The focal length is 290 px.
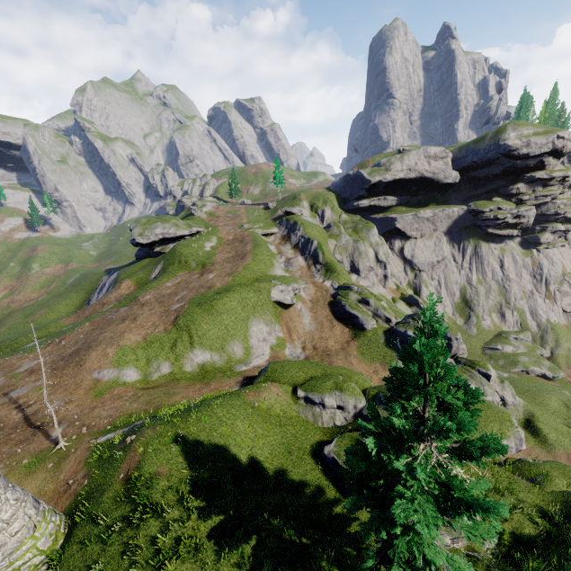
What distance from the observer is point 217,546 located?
42.6 ft

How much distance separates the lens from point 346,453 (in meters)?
10.2

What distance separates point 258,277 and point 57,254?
69.4 meters

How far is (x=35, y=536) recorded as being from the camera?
43.5ft

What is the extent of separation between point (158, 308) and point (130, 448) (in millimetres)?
19957

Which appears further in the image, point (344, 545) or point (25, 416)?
point (25, 416)

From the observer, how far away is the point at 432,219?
6275cm

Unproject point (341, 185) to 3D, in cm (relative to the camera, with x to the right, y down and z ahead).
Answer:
(1358, -2442, 7044)

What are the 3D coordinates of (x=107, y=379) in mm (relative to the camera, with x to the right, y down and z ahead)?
(-16476, 8722, 26542)

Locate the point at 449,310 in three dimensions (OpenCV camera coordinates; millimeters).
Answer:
(34626, 5326, 61044)

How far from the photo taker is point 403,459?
8603mm

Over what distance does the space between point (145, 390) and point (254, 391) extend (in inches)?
436

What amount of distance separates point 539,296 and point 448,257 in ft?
63.9

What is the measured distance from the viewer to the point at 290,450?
60.9 ft

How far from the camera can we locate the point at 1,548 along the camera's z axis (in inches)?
485

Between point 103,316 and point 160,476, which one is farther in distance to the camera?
point 103,316

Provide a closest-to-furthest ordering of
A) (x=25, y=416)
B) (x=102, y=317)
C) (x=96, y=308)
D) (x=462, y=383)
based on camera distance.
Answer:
(x=462, y=383) < (x=25, y=416) < (x=102, y=317) < (x=96, y=308)

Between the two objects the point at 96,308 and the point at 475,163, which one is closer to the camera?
the point at 96,308

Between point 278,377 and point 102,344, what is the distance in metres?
18.3

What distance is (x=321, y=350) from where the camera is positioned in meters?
34.8

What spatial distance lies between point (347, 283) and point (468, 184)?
4633cm

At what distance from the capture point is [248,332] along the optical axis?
108ft

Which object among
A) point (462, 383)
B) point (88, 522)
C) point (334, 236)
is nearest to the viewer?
point (462, 383)
